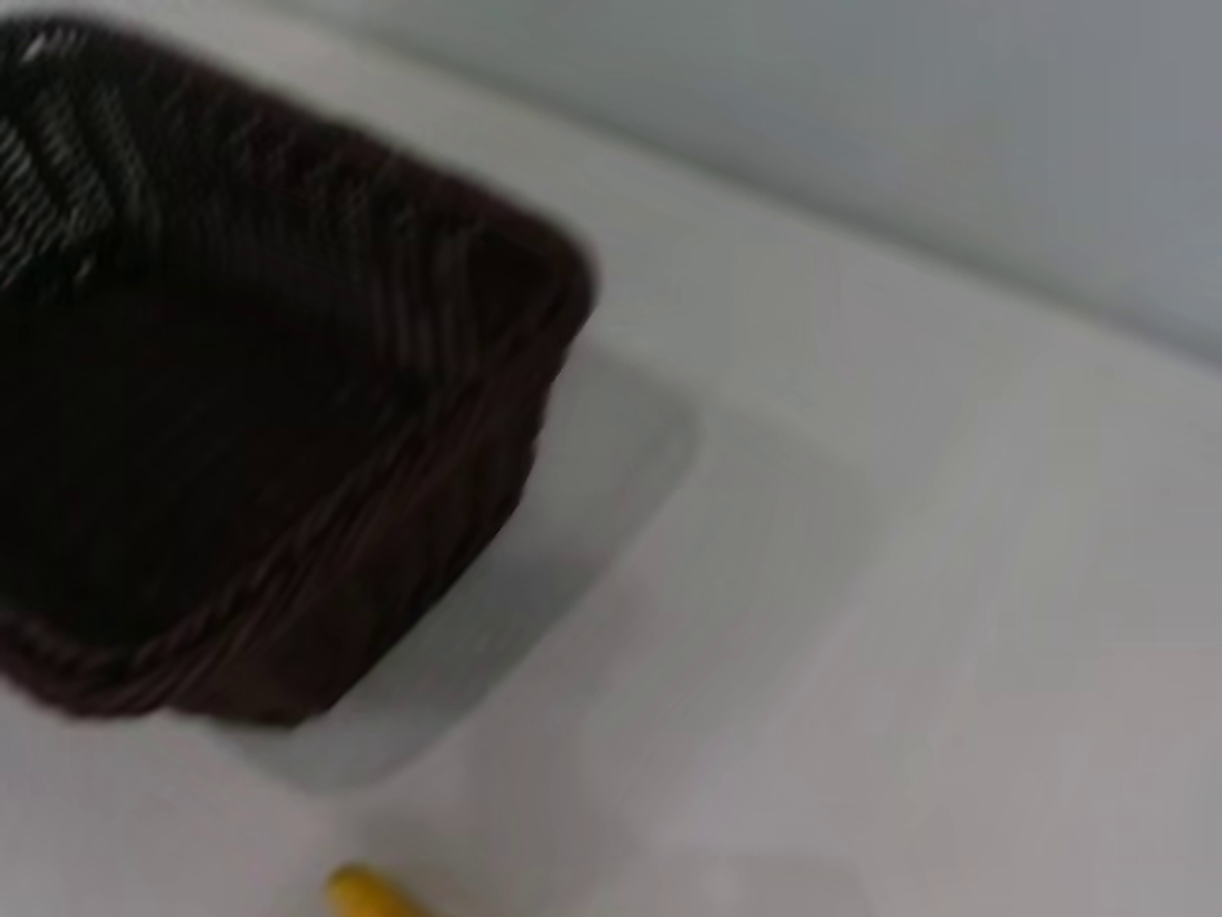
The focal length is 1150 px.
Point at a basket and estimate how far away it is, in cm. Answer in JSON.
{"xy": [249, 381], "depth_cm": 44.1}
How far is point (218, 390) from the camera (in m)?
0.438
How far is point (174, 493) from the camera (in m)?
0.408
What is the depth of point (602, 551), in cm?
40.3
